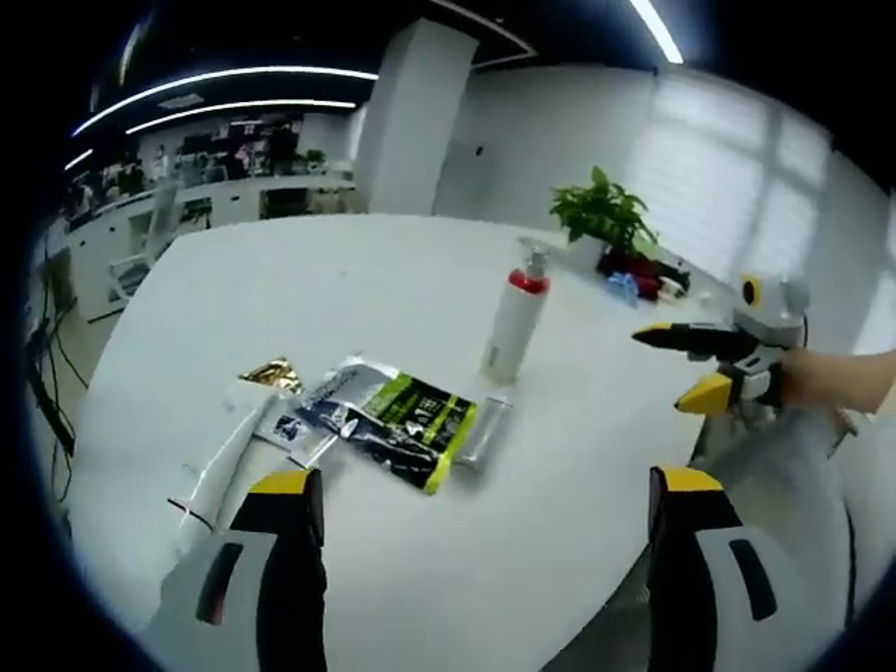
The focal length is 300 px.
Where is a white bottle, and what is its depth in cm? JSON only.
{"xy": [527, 286], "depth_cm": 29.0}
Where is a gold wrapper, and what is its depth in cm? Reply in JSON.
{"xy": [277, 374], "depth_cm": 26.2}
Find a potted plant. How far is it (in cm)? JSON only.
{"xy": [598, 213], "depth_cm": 89.8}
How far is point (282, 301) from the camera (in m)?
0.378
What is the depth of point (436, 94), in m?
1.958
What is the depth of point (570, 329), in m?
0.528
